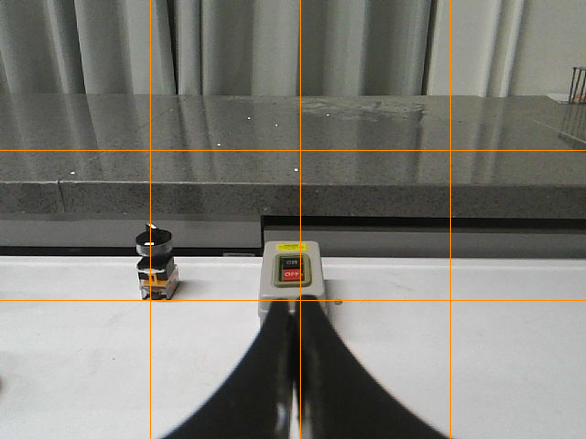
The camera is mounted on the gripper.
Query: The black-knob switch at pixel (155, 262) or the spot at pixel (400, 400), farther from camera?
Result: The black-knob switch at pixel (155, 262).
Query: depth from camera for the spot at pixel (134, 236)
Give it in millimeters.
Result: 516 mm.
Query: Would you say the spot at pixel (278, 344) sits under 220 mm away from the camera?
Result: Yes.
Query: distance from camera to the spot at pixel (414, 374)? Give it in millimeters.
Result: 348 mm.
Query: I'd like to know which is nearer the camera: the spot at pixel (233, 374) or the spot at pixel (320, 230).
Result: The spot at pixel (233, 374).
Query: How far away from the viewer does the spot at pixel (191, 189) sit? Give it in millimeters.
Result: 482 mm.
